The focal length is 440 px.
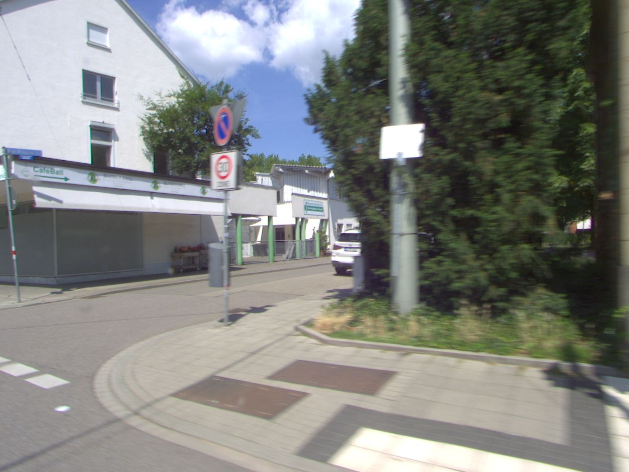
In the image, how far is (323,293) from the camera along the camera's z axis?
36.2ft

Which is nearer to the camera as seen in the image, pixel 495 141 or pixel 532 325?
pixel 532 325

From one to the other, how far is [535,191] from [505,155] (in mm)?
706

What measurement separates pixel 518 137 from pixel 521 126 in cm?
44

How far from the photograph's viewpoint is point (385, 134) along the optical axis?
20.5ft

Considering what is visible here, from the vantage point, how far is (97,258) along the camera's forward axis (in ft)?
50.9

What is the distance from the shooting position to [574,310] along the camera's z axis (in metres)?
5.53

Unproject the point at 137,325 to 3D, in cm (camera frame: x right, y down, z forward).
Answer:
(-310, 150, 762)

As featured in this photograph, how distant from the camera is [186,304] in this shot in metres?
9.93

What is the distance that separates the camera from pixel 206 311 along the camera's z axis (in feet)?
29.6

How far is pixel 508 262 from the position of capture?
550cm

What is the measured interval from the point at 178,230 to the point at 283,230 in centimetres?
2110

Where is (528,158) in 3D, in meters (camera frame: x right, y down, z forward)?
(2.71, -0.94, 5.66)

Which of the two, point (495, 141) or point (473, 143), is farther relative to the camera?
point (495, 141)

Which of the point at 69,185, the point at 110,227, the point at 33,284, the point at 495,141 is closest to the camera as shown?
the point at 495,141

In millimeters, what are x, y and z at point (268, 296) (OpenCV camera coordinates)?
(-1167, 1464, 11138)

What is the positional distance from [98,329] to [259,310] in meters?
2.87

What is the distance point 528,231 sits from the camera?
5.59 meters

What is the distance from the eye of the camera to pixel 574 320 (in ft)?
18.0

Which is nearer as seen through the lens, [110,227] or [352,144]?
[352,144]

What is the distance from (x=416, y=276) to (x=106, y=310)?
6.64 metres

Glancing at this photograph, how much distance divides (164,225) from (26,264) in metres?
5.05

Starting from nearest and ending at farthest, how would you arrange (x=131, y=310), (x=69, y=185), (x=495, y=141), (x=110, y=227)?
1. (x=495, y=141)
2. (x=131, y=310)
3. (x=69, y=185)
4. (x=110, y=227)
